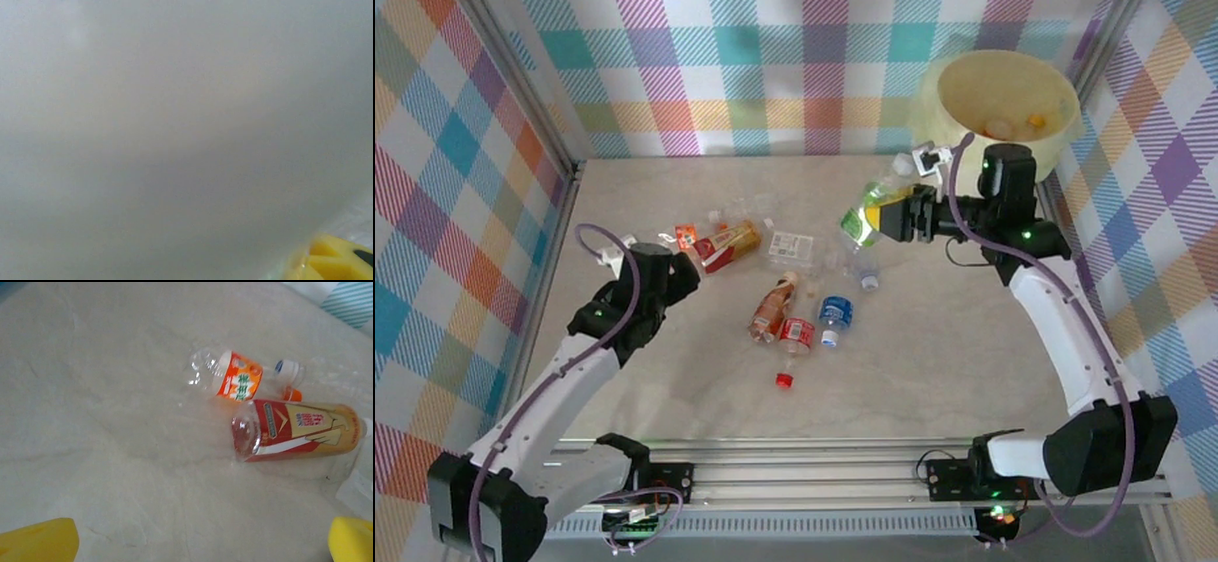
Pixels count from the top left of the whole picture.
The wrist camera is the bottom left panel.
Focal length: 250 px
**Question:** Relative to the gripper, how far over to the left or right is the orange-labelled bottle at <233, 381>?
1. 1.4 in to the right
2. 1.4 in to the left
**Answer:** 1

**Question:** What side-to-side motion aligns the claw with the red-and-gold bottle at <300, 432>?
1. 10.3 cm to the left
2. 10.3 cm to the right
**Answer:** 2

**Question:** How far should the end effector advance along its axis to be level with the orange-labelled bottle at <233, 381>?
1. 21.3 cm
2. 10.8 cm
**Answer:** 1

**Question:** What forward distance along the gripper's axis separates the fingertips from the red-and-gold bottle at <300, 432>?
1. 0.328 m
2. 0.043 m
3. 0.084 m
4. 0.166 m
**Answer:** 4

